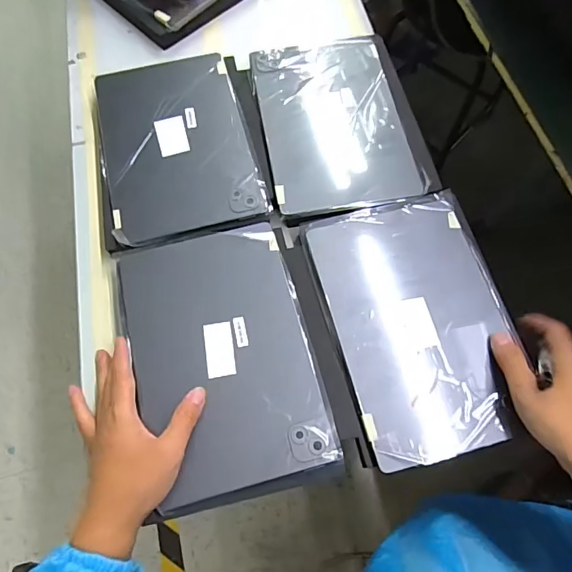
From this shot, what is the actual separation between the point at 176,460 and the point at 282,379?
0.387 feet

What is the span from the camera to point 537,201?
0.802 m

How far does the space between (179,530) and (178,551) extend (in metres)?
0.038

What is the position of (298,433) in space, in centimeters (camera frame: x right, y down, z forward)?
(1.1, 13.5, 41.2)

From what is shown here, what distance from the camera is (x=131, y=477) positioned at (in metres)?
0.363

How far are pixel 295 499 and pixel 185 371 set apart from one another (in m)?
0.647

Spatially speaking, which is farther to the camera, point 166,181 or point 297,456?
point 166,181

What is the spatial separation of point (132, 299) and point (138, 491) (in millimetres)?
183

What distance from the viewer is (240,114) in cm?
55.0

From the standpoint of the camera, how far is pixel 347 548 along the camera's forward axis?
3.042 ft

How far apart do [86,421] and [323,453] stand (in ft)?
0.735

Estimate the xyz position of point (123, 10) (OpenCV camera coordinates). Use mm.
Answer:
(-230, -390, 640)

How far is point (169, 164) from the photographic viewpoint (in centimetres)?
52.4

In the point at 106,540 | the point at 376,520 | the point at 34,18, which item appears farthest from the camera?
the point at 34,18

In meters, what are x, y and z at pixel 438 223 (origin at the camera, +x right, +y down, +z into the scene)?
(0.169, -0.070, 0.501)

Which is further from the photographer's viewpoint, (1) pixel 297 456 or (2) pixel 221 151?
(2) pixel 221 151

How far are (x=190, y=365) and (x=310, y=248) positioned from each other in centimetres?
17.4

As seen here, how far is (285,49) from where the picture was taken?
0.596 metres

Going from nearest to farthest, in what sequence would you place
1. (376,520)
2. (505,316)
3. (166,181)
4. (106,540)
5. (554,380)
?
(106,540) < (554,380) < (505,316) < (166,181) < (376,520)

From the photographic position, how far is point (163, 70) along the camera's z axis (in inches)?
22.76

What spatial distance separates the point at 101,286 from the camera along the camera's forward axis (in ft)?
1.631

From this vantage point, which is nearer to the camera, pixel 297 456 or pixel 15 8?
pixel 297 456

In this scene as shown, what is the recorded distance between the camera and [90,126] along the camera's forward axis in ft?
1.915
